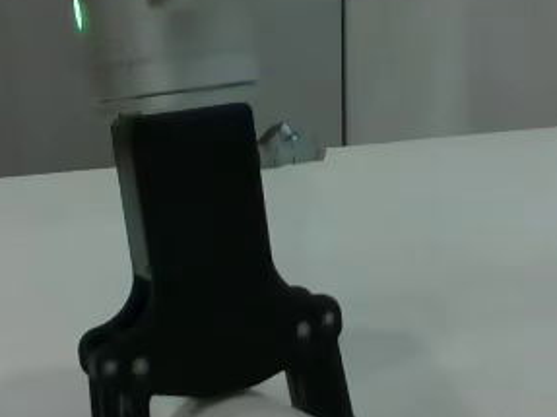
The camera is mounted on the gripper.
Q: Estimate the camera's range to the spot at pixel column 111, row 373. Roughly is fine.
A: 36cm.
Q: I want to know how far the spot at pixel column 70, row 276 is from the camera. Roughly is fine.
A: 63cm.
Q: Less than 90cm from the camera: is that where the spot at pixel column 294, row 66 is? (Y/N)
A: N.
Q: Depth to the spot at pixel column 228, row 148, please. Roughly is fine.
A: 36cm.
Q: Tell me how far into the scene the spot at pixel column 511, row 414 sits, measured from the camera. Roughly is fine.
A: 51cm.
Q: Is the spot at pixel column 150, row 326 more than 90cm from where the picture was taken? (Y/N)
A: N.
